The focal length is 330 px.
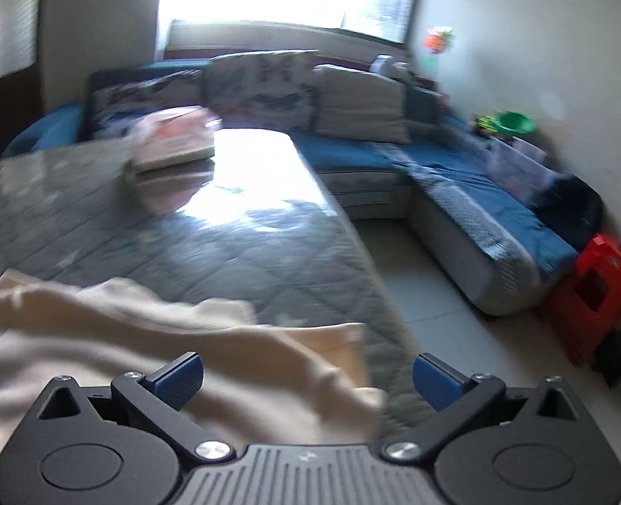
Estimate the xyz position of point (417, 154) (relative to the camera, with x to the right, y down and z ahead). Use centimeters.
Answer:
(61.2, -56.9, 174.0)

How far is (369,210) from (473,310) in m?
0.697

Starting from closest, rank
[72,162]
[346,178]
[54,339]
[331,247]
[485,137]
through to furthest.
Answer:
1. [54,339]
2. [331,247]
3. [72,162]
4. [346,178]
5. [485,137]

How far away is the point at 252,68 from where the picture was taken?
5.076 ft

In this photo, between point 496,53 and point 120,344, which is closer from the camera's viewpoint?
point 120,344

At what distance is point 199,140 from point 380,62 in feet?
6.755

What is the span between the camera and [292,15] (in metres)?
2.156

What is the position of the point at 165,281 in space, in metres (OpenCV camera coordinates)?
(-0.108, 0.020, 0.223)

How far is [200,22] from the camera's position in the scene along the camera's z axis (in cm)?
187.9

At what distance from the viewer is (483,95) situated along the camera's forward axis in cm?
183.0

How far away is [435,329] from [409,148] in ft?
3.767

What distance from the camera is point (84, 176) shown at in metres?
0.351

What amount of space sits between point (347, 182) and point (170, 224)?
1.254m

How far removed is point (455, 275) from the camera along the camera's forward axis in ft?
4.387

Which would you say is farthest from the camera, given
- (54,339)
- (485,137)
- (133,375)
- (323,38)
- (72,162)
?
(323,38)

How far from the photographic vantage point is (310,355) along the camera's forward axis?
0.529 feet

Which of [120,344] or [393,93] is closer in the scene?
[120,344]

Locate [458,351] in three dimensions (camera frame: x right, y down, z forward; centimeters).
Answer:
(55.8, 36.2, 108.1)

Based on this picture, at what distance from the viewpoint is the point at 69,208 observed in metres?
0.286

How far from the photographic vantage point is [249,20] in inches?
79.18

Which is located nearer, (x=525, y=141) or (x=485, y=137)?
(x=525, y=141)

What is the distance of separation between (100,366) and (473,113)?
2470 mm

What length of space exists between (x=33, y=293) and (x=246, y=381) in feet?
0.508
